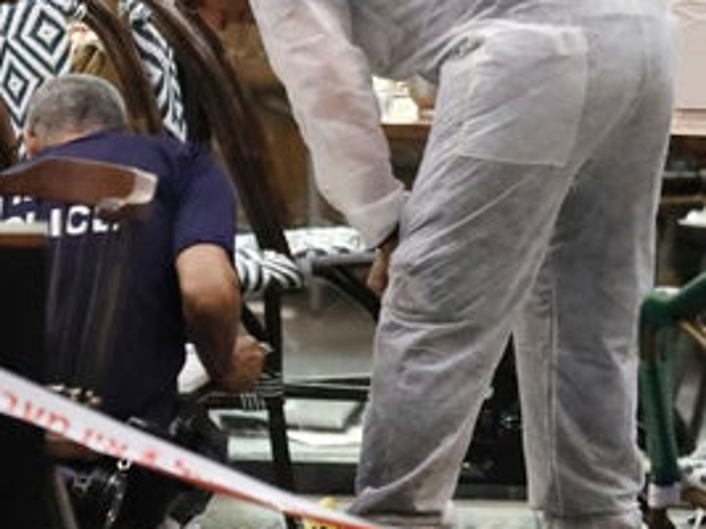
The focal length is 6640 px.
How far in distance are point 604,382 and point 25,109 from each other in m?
2.51

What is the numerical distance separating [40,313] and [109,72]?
881 centimetres

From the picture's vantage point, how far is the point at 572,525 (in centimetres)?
1458

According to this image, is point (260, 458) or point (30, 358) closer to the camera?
point (30, 358)

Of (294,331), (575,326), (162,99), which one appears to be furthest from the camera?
(294,331)

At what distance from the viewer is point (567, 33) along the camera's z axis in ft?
44.6

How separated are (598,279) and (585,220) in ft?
0.47

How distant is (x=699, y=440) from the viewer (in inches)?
739

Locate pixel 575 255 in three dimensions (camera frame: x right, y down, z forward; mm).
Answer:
(482, -20, 14416)

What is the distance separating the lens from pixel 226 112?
16.5m

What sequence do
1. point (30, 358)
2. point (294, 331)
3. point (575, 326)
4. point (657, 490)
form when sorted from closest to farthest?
point (30, 358) → point (657, 490) → point (575, 326) → point (294, 331)

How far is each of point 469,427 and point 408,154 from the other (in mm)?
4982

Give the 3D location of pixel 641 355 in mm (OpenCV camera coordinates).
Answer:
(515, 163, 11866)

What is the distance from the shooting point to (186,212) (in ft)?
44.9

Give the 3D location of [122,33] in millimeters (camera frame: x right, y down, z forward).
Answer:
(-583, -586, 16837)

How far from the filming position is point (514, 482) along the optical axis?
17.7 metres

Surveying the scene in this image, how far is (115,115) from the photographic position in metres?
13.8

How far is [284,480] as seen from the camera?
16963 millimetres

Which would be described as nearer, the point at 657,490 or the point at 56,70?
the point at 657,490

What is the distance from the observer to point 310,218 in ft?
63.8

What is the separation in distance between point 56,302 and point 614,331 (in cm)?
163

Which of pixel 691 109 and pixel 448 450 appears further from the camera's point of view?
pixel 691 109

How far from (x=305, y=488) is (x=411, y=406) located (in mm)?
4296
